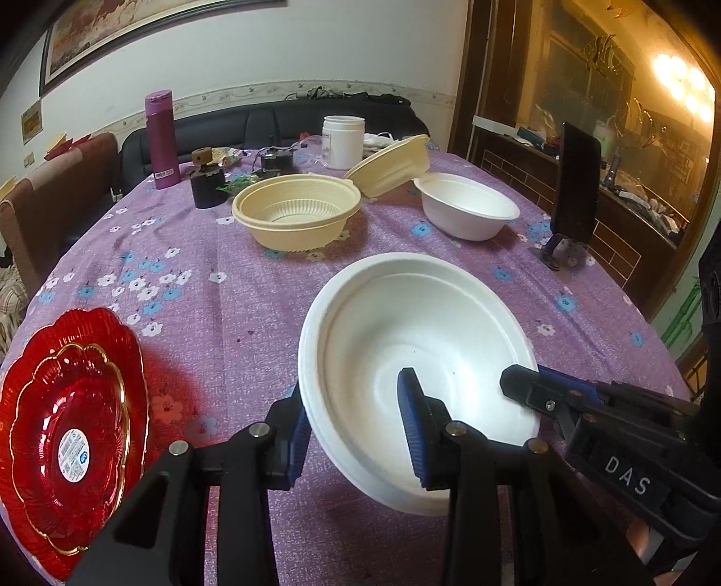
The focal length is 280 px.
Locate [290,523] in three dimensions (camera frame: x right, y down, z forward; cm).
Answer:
(-3.7, 11.7, 11.0)

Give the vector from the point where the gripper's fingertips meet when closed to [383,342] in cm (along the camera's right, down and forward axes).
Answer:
(1.4, -1.3, 2.4)

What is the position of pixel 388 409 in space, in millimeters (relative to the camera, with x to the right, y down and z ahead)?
(15, 54, 135)

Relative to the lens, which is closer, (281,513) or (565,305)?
(281,513)

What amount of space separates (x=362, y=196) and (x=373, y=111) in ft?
4.368

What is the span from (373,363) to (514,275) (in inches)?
9.65

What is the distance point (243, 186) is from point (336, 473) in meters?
0.405

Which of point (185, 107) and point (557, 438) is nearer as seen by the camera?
point (557, 438)

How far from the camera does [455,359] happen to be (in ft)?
0.529

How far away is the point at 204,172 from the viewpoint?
1.149 ft

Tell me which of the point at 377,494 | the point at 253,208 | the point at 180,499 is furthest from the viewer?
the point at 253,208

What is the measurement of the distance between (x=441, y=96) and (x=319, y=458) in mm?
2098

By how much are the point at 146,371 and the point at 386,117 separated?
1.678 meters

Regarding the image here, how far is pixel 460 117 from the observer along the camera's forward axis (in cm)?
136.6

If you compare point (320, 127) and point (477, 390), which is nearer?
point (477, 390)

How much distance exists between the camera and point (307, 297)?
9.56 inches

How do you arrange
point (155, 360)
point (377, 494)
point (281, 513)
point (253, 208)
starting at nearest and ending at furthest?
point (377, 494) → point (281, 513) → point (155, 360) → point (253, 208)

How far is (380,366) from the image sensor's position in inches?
5.87

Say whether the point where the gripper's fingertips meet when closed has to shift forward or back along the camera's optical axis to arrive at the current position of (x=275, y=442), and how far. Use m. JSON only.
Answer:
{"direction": "back", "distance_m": 0.056}

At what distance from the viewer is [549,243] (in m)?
0.331

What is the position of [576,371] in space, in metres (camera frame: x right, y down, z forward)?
(0.200, 0.063, 0.192)

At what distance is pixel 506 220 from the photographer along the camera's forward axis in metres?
0.295

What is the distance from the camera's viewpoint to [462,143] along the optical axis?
1.469 m

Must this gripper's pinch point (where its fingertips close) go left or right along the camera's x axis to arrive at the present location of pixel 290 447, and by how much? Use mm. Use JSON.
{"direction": "left", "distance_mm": 20}

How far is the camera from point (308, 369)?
9.9 centimetres

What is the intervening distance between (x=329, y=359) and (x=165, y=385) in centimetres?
13.9

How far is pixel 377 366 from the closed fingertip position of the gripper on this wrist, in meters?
0.020
